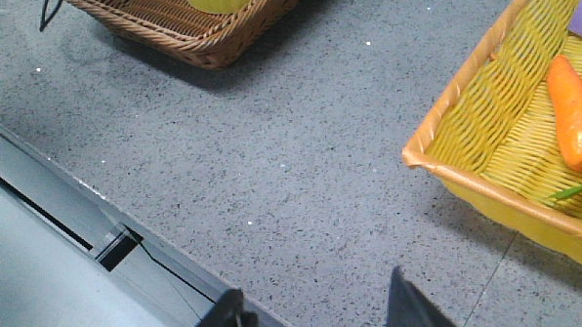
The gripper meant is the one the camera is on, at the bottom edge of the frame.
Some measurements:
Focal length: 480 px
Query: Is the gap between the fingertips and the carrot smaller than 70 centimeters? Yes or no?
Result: Yes.
